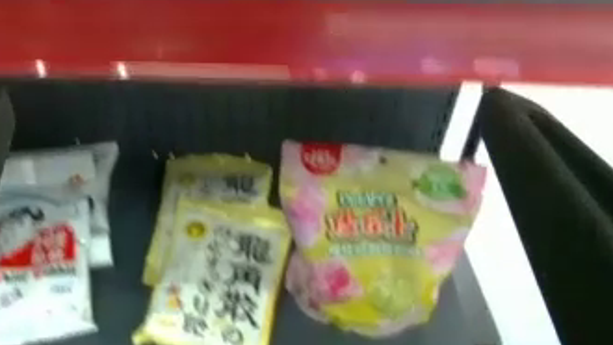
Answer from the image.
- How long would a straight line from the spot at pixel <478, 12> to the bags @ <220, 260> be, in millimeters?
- Measured in 3D, the distance from the spot at pixel <478, 12> to the bags @ <220, 260> is 435 millimeters.
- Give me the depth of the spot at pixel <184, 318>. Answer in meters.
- The camera sees the spot at pixel <184, 318> at a depth of 0.614 meters.
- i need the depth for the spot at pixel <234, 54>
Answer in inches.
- From the viewpoint of this photo, the spot at pixel <234, 54> is 11.9 inches away.
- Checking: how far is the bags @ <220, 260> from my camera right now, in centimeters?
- The depth of the bags @ <220, 260> is 66.8 centimeters.
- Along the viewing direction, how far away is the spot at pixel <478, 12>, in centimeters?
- The range from the camera to the spot at pixel <478, 12> is 31.1 centimeters.
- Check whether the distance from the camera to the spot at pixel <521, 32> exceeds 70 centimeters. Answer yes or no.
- no
